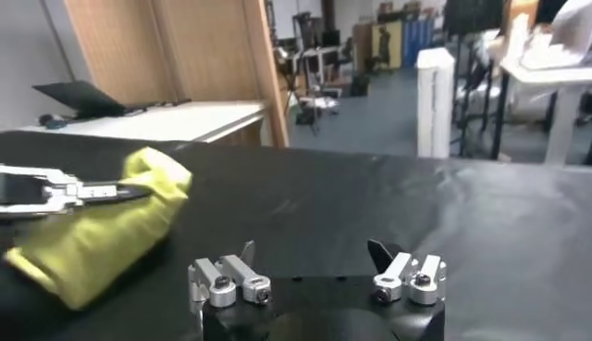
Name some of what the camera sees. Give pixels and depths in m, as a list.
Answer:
- shirt [102,236]: 0.308 m

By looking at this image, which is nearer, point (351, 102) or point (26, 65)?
point (26, 65)

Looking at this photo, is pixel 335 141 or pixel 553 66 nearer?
pixel 553 66

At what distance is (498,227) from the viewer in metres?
0.368

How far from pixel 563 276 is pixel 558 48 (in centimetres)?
194.4

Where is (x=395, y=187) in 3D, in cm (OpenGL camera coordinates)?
(15.7, -1.8, -49.2)

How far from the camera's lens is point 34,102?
2.883m

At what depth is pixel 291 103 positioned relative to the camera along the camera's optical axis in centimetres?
451.2

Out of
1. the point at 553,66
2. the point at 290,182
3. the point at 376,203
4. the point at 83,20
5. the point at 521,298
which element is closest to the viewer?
the point at 521,298

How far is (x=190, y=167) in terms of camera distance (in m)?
0.699

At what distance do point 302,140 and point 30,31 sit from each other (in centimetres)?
278.8

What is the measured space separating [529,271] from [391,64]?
20.347 ft

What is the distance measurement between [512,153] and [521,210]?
2440 millimetres

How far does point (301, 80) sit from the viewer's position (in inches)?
177.45

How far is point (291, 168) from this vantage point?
2.026 ft

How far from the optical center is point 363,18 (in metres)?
5.563

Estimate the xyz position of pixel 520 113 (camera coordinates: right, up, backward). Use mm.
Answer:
(2175, 612, -2951)

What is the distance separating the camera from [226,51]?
5.371 feet
